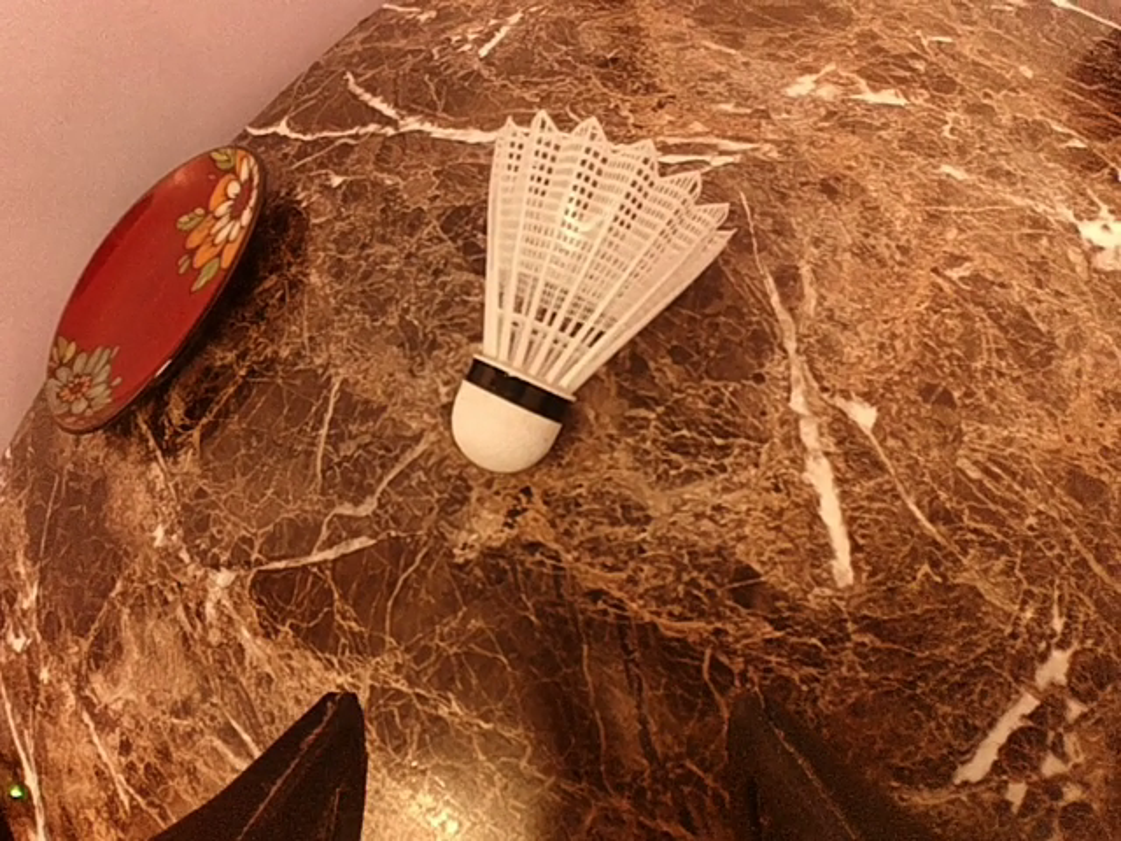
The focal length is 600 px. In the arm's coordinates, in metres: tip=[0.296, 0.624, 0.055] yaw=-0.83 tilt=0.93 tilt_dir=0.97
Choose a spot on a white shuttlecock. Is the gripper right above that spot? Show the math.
White shuttlecock: at (598, 240)
Spot straight below the gripper: (593, 717)
Gap right in the picture ≈ 0.013 m
Gap up in the picture ≈ 0.095 m
Picture right, in the arm's axes = (cos(yaw), sin(yaw)) = (cos(-0.83), sin(-0.83)) = (0.675, -0.738)
Picture up, in the arm's axes = (-sin(yaw), cos(yaw)) = (0.738, 0.675)
Move = gap right × picture right + gap up × picture up = 0.013 × (0.675, -0.738) + 0.095 × (0.738, 0.675) = (0.079, 0.055) m
New position = tip + move = (0.296, 0.624) + (0.079, 0.055) = (0.375, 0.679) m
Distance to move = √(0.079² + 0.055²) = 0.096 m
Lined up (within 0.02 m)? 0.096 ≥ 0.02, so no
